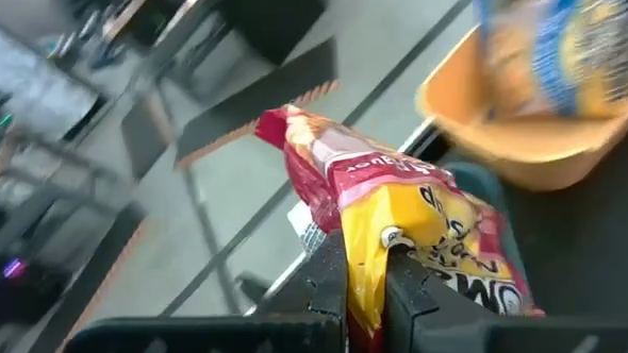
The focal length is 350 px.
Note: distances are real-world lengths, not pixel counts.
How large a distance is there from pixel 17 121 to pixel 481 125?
3490 millimetres

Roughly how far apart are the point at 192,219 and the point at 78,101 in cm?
311.5

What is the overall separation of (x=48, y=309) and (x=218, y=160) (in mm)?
1865

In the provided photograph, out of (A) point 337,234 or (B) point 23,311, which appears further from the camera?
(B) point 23,311

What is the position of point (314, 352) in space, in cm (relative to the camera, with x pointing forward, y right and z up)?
(3.5, 0.0, -1.8)

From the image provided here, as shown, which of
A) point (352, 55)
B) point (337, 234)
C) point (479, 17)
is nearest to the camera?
point (337, 234)

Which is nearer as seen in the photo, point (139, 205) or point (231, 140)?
point (231, 140)

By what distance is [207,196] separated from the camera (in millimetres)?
2144

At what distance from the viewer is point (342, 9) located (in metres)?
2.282

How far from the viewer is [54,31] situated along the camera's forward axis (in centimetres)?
370.9

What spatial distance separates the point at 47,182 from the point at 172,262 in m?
1.243

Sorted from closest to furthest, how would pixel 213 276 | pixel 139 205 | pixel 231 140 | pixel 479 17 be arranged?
pixel 479 17 < pixel 213 276 < pixel 231 140 < pixel 139 205

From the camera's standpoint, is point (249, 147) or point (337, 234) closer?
point (337, 234)

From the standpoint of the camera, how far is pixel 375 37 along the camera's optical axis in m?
1.934

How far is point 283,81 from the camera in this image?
7.462 ft

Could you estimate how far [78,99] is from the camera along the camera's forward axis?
4140 millimetres

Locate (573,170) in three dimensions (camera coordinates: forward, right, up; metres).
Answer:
(0.241, 0.187, 0.004)

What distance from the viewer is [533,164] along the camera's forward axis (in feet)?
0.752

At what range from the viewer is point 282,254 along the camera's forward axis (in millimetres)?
1555

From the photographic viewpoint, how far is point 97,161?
3.625 meters

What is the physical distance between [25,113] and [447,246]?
16.948 feet

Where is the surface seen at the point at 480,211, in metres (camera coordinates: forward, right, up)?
(0.110, 0.054, -0.011)

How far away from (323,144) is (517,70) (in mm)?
257
